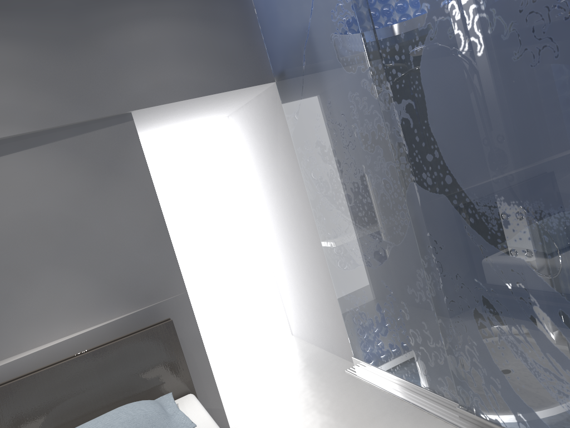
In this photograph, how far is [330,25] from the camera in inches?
98.3

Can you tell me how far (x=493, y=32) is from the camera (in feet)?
5.43

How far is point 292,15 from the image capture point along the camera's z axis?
2785 mm

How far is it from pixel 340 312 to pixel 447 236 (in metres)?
1.42

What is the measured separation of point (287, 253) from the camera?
395cm

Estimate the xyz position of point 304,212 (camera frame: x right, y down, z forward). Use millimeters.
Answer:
(134, -10, 3452)

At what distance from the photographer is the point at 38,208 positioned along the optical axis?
265 centimetres

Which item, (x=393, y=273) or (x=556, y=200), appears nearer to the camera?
(x=556, y=200)

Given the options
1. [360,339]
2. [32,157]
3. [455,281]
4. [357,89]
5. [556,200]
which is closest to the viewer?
[556,200]

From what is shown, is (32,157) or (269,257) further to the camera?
(269,257)

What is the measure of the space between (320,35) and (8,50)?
1.63 m

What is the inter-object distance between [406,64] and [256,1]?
145 cm

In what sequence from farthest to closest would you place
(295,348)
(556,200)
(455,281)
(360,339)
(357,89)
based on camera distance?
(295,348) > (360,339) > (357,89) > (455,281) > (556,200)

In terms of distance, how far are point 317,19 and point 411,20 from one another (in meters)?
0.74

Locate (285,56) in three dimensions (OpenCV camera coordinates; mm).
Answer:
(5, -952, 2989)

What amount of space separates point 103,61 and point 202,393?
79.1 inches

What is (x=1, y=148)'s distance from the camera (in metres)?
2.59

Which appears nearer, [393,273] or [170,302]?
[393,273]

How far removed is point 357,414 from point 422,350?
0.54 m

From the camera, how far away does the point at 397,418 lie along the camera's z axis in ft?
8.64

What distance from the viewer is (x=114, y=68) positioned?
2.80 metres

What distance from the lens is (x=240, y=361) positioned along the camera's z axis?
4116mm

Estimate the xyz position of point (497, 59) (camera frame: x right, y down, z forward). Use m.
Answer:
(0.72, -0.52, 1.67)
